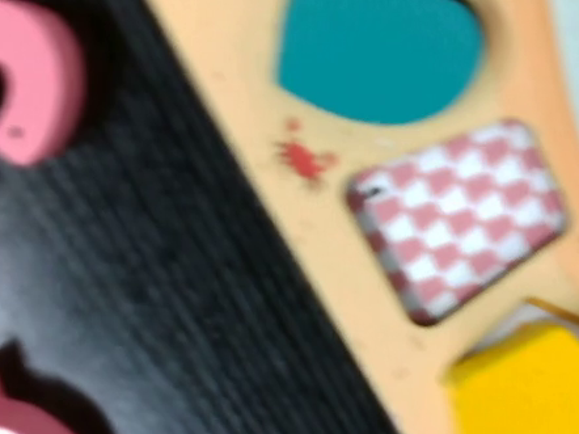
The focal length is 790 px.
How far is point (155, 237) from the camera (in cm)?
15.7
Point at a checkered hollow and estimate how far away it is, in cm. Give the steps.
Position in the image: (460, 219)
Endpoints: (379, 257), (547, 165)
Apparent size = √((547 − 379)² + (257 − 165)²) = 192 px
True size ≈ 3.5 cm
Depth = focal length × true size / apparent size = 790 × 3.5 / 192 = 14.4 cm
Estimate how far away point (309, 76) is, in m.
0.137
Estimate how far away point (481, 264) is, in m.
0.152
